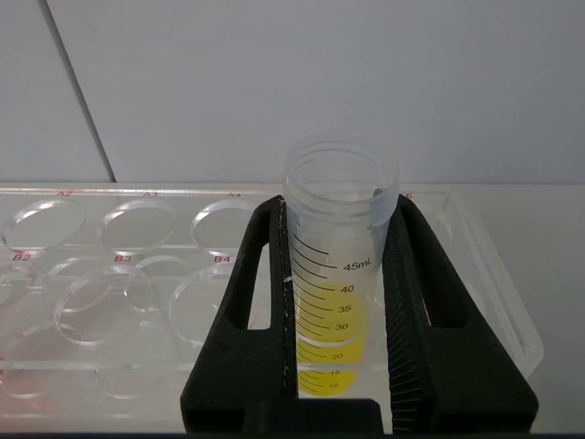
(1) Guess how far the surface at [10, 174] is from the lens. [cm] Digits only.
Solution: 29.5
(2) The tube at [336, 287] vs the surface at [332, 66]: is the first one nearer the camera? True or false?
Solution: true
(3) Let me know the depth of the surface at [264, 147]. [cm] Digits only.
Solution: 27.6
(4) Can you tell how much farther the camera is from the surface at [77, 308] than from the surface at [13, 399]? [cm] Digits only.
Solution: 2.8
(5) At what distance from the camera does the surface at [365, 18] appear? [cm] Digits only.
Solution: 21.9
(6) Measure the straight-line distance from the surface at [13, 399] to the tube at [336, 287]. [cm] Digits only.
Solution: 15.3
